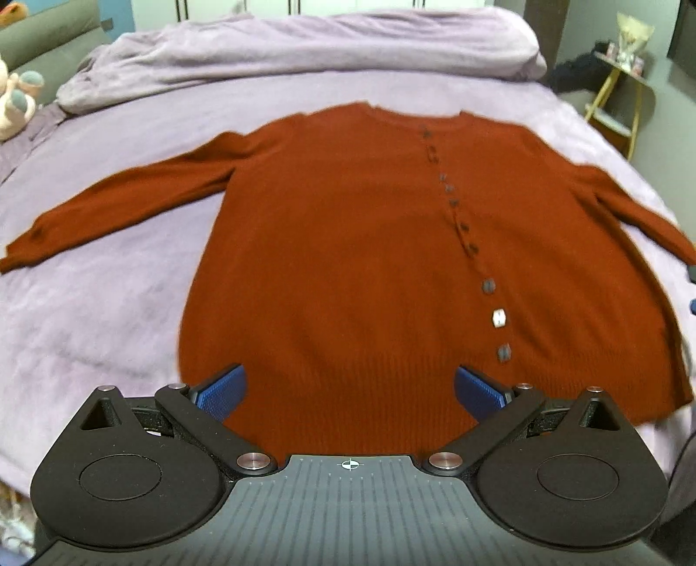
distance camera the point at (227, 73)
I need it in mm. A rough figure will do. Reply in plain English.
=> The range from the camera to the point at (227, 73) is 649 millimeters.
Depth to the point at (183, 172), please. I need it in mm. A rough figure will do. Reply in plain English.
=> From where the picture was taken, the point at (183, 172) is about 363 millimeters away.
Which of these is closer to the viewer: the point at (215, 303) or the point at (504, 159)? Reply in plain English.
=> Between the point at (215, 303) and the point at (504, 159), the one that comes first in depth is the point at (215, 303).
